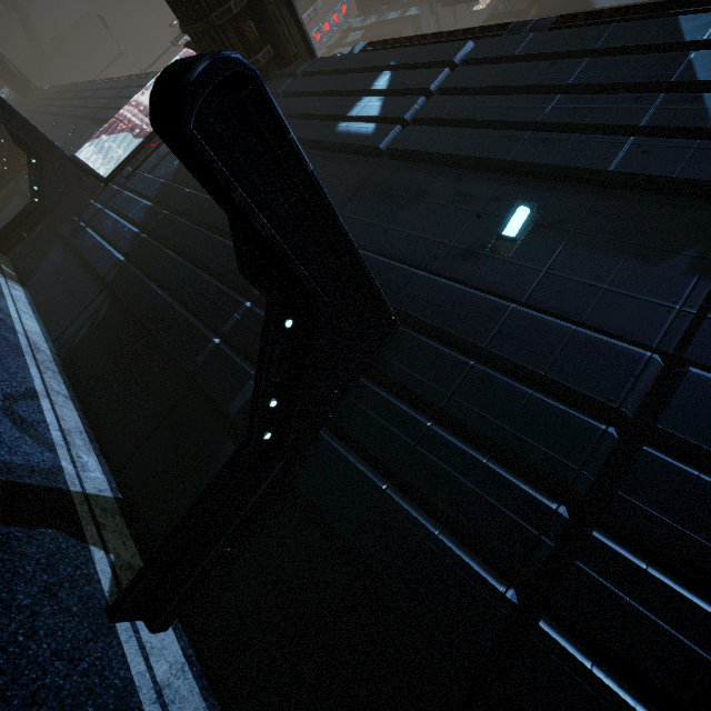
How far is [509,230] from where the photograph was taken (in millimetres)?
5332

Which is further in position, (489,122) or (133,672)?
(489,122)

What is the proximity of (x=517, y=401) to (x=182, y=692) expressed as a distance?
487cm

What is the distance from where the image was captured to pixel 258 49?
37.0ft

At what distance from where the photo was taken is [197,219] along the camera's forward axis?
954cm

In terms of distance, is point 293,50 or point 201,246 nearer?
point 201,246

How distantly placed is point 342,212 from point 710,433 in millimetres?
6543

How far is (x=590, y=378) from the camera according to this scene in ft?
12.6

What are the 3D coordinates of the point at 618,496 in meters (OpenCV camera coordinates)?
(2.43, 1.30, 3.29)

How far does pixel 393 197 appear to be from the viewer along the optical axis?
6.94 meters

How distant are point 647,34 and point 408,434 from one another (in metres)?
7.74

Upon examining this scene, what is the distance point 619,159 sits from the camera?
4996 mm

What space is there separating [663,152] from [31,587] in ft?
30.2

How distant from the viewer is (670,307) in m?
4.05

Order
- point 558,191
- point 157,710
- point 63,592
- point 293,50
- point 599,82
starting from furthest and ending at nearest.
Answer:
1. point 293,50
2. point 599,82
3. point 558,191
4. point 63,592
5. point 157,710

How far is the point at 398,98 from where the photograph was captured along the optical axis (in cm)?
820

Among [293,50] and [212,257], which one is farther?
[293,50]

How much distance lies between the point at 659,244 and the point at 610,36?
4685 mm

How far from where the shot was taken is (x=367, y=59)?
9836 mm

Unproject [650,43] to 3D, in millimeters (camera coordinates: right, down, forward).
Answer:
(4806, -5078, 5793)

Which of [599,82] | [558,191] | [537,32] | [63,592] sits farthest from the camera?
[537,32]

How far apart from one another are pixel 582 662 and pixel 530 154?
6452 mm

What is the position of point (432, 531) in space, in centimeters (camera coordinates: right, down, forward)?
(82, 187, 377)
